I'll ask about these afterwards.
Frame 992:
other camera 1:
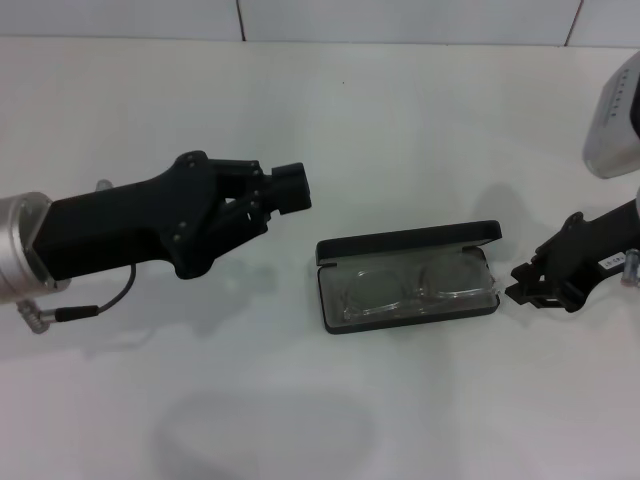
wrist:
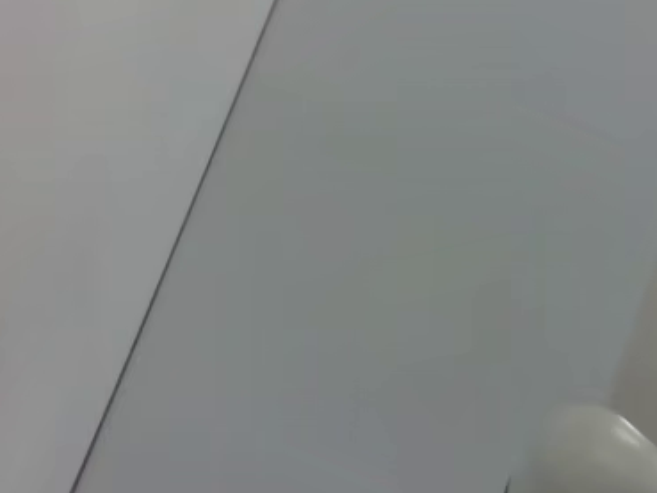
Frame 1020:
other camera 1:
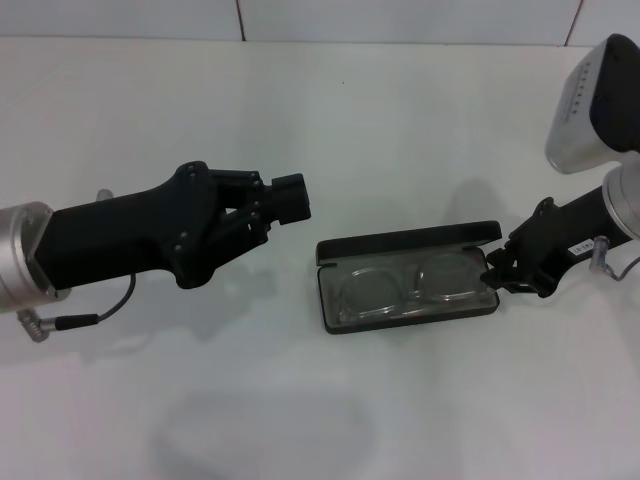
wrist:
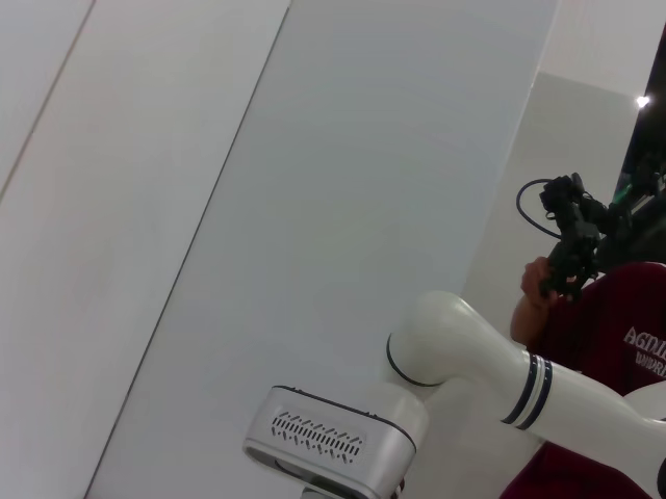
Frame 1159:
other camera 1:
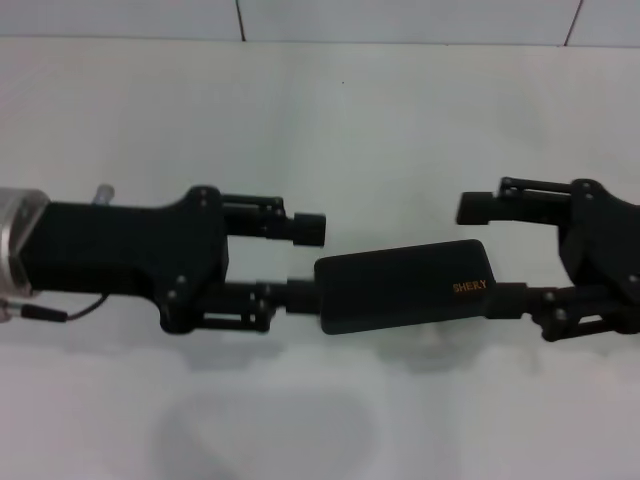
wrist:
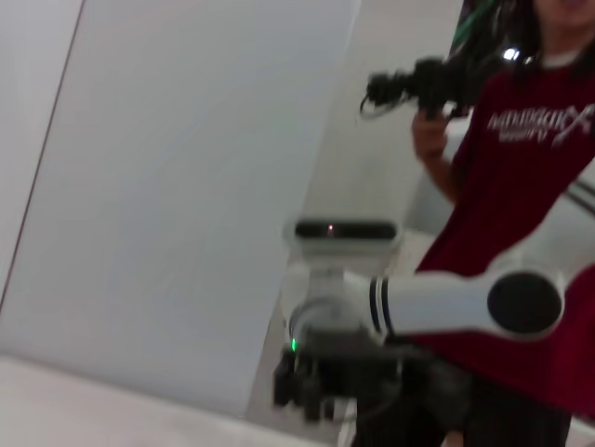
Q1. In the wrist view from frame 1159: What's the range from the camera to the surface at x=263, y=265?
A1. 86.3 centimeters.

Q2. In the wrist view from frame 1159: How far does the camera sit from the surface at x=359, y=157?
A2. 180.7 centimeters.

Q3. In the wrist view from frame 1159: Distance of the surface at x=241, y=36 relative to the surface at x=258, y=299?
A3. 39.4 centimeters.

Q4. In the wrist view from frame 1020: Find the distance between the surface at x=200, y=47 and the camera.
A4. 78.0 centimeters.

